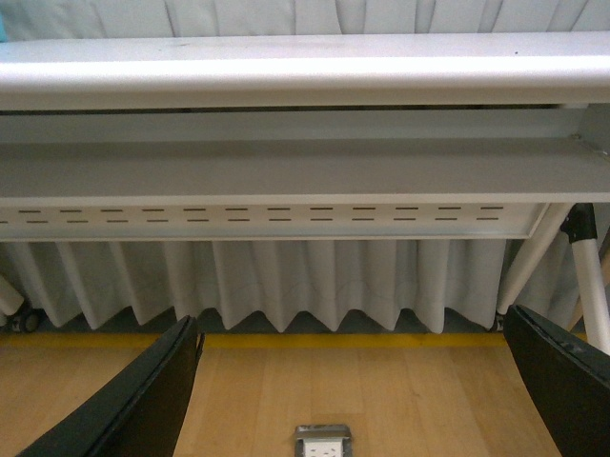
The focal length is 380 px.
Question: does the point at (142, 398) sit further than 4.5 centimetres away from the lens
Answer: yes

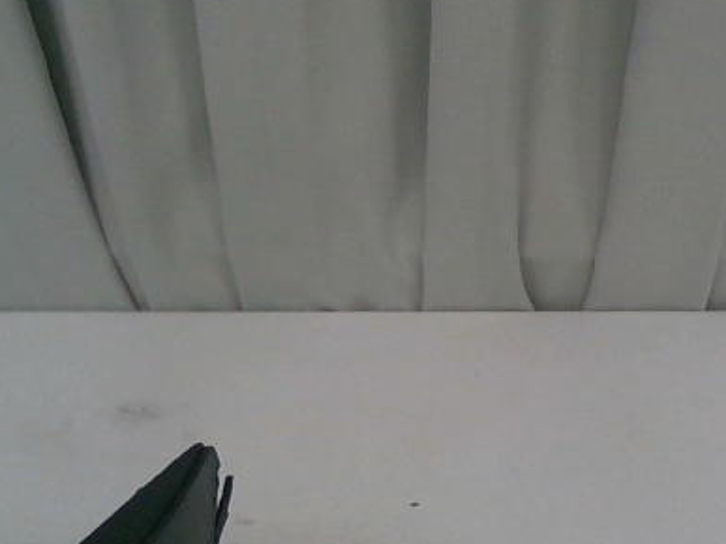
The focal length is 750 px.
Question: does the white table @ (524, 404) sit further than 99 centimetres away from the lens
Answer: no

